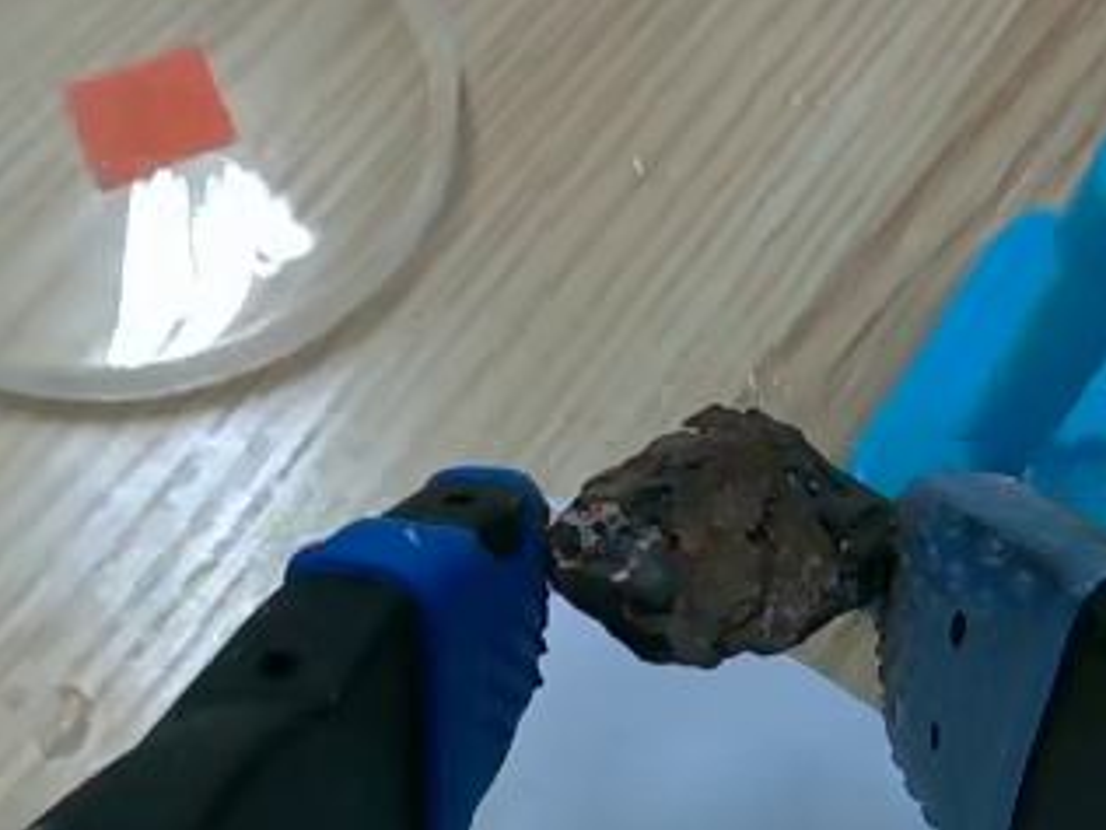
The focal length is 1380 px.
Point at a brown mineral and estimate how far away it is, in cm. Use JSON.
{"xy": [719, 534], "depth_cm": 12.2}
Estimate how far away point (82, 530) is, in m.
0.17
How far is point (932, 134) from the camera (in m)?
0.20
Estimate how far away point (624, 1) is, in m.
0.21
